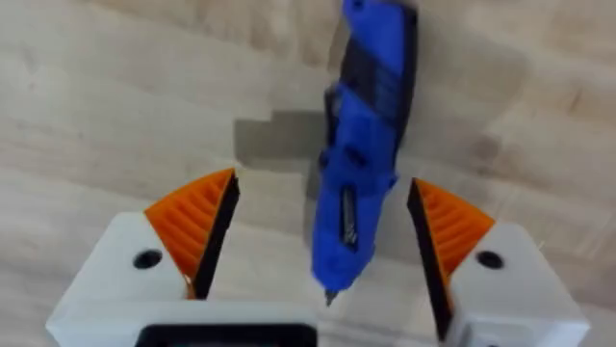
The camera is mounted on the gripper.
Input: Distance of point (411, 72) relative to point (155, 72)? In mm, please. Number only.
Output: 177
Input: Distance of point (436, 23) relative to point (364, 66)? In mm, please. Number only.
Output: 64
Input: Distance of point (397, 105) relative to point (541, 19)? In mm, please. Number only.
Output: 112
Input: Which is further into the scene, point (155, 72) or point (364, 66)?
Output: point (155, 72)
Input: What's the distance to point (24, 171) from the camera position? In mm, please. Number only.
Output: 286
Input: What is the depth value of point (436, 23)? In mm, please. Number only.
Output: 231
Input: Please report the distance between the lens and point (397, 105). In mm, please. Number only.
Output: 218
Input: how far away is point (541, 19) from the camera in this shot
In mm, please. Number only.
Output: 227
